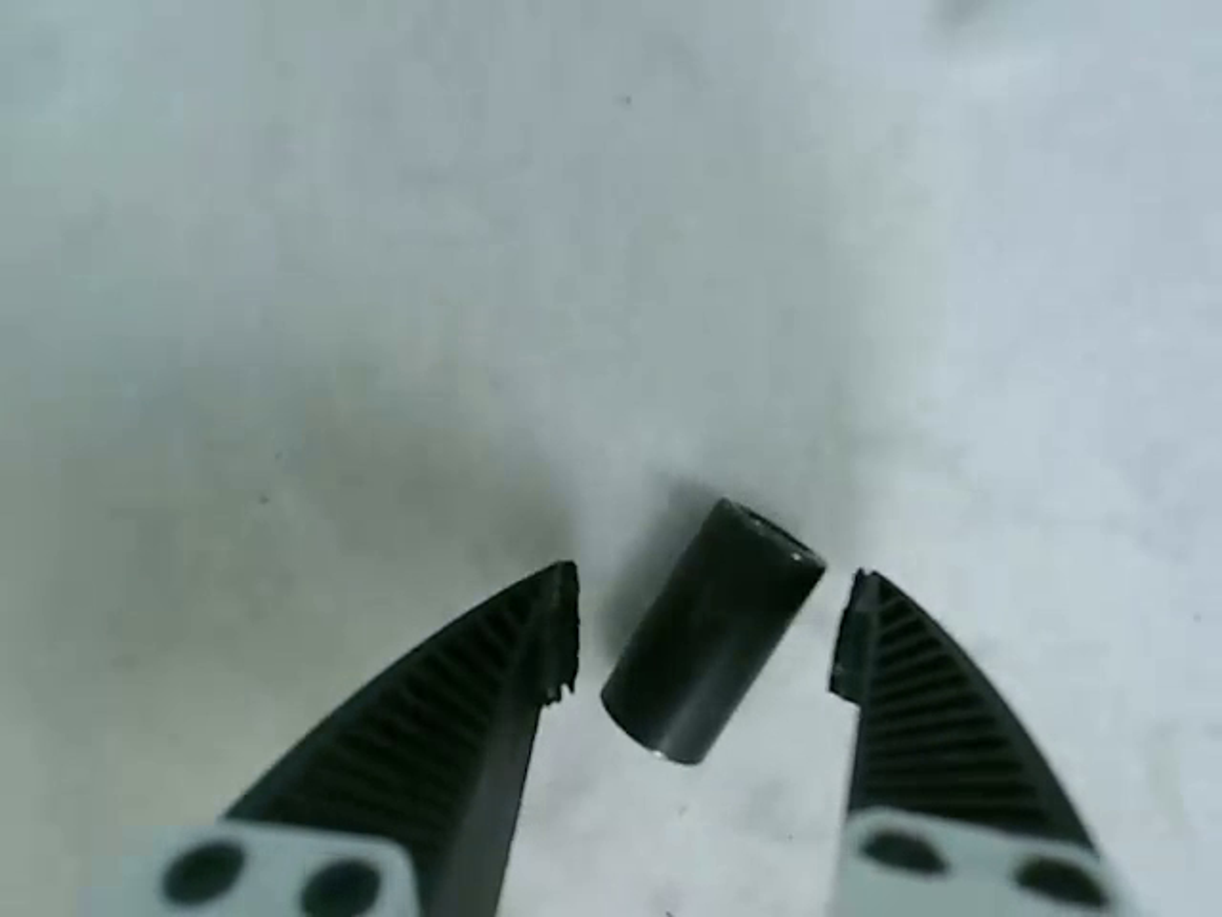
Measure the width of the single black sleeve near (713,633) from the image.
about 1.8 cm
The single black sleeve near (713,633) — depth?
about 11.9 cm
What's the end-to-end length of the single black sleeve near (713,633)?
about 3.6 cm
